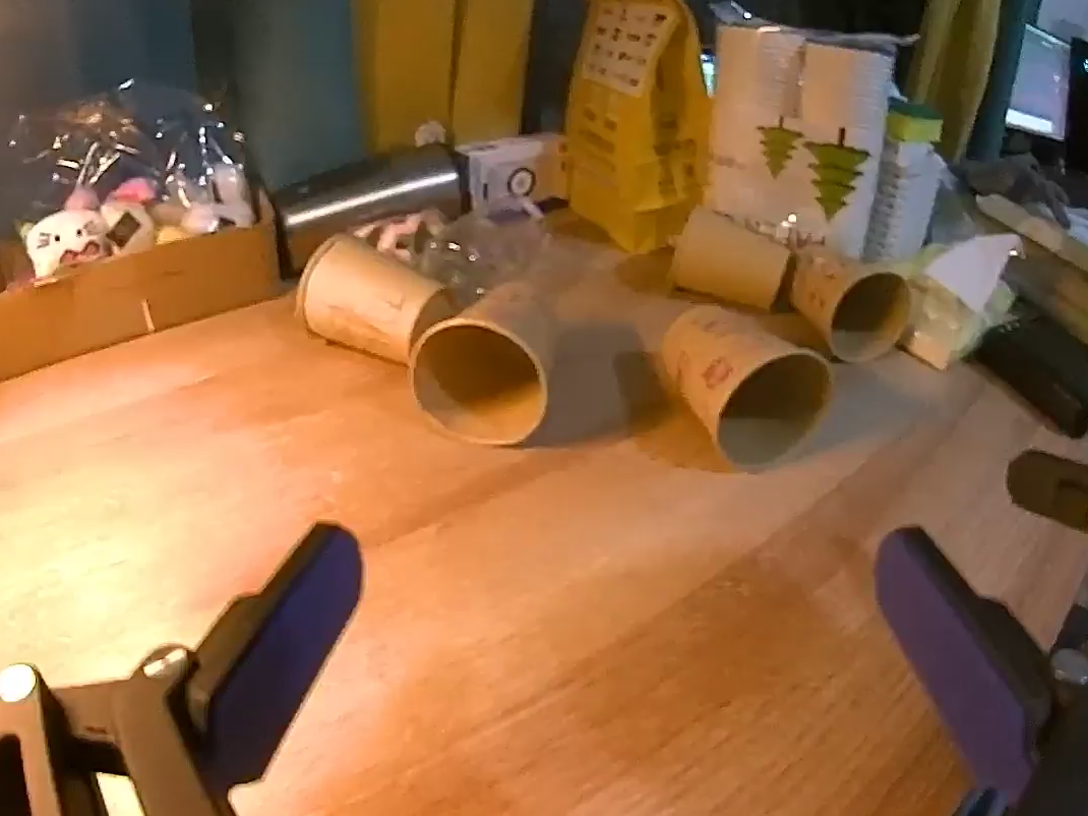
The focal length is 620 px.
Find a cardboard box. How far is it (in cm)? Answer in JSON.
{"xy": [106, 303], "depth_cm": 33.3}
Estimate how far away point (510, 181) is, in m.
0.579
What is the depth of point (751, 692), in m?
0.215
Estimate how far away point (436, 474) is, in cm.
30.2
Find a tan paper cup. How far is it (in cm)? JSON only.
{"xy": [756, 409], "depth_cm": 37.1}
